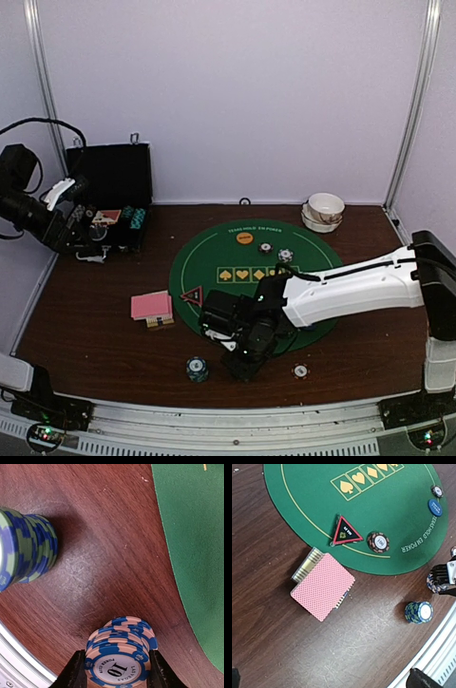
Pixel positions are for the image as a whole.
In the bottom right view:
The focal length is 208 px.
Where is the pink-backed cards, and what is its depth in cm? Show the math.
Pixel: (323, 586)
Endpoints: (305, 608), (342, 566)
Size in pixels = √((342 − 305)² + (608 − 566)²) = 56 px
Actual size ≈ 9.1 cm
Depth = focal length × actual size / size in pixels = 208 × 9.1 / 56 = 33.8 cm
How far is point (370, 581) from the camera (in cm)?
38.4
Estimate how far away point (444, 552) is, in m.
0.450
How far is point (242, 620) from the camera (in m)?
0.318
